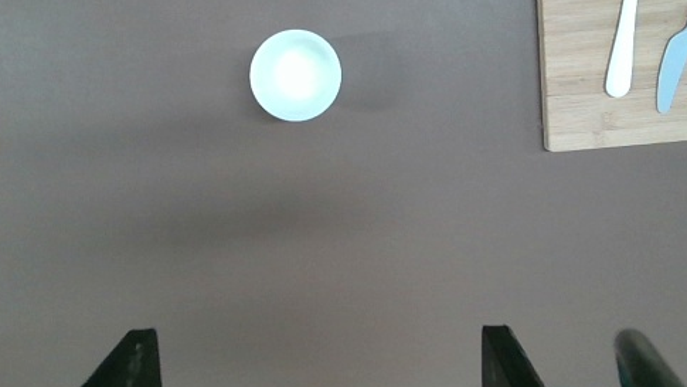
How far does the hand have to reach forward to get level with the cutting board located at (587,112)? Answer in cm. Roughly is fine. roughly 37 cm
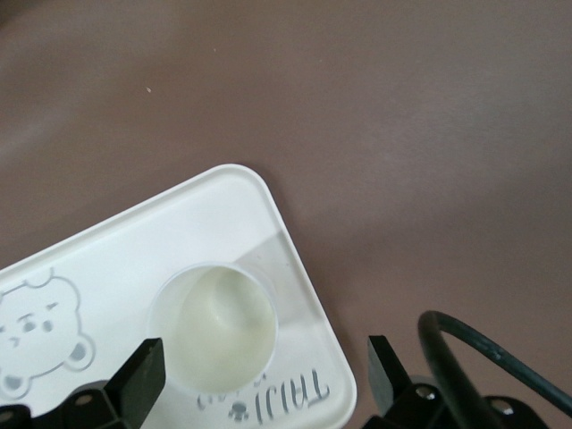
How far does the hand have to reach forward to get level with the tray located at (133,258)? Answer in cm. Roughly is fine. roughly 13 cm
